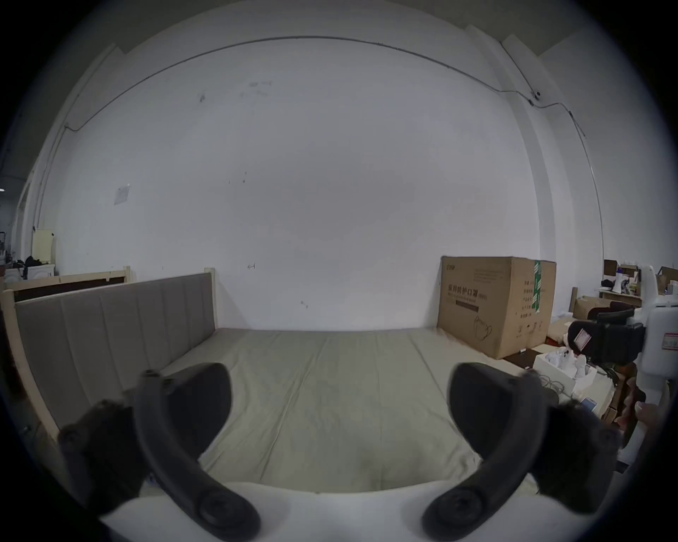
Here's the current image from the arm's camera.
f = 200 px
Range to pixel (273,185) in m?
1.157m.
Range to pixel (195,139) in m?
1.073m.
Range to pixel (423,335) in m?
1.265m.
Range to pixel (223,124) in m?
1.097m.
